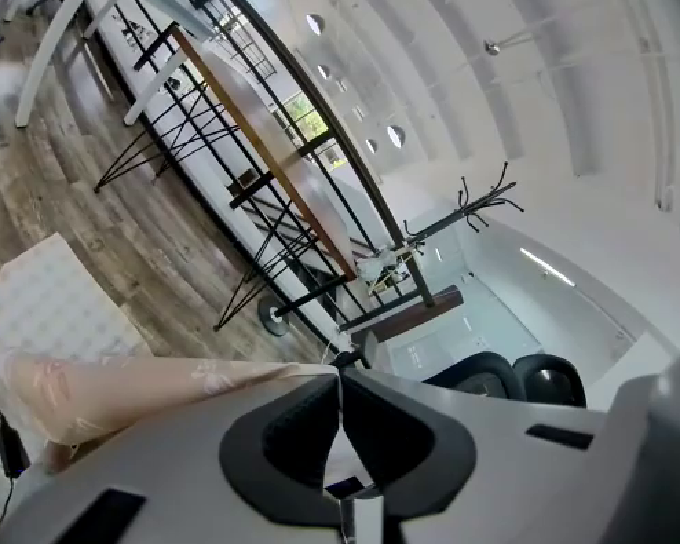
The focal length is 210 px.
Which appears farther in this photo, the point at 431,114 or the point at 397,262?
the point at 431,114

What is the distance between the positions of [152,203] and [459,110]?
4.751m

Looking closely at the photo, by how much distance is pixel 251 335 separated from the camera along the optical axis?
1.101m

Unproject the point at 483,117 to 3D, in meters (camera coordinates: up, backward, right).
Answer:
(2.680, -2.717, 2.506)

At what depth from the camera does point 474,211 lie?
1010mm

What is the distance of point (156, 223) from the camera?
82.2 centimetres

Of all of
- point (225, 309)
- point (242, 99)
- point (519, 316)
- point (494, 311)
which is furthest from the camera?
point (494, 311)

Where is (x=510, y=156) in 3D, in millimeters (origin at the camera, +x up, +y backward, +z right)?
(2021, -2788, 2978)

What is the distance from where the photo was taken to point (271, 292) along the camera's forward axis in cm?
143.9

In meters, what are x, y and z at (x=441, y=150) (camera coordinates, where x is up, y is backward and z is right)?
(2.874, -4.276, 2.403)

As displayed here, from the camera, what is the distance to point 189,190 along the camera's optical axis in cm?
110.3

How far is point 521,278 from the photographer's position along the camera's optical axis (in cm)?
307.4

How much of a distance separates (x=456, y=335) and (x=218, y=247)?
3788 mm

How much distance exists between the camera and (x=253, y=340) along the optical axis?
3.619ft

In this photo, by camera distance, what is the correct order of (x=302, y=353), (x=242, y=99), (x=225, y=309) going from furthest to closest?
1. (x=302, y=353)
2. (x=225, y=309)
3. (x=242, y=99)

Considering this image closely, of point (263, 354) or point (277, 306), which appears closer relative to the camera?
point (263, 354)

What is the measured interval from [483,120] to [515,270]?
2.767m

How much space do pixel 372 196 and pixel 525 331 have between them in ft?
10.965

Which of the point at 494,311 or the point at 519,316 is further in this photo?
the point at 494,311

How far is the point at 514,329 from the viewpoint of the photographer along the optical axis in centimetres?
274.7

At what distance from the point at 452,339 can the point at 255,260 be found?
348.8cm

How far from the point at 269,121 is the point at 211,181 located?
0.768 metres

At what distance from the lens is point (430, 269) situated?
4.383 metres
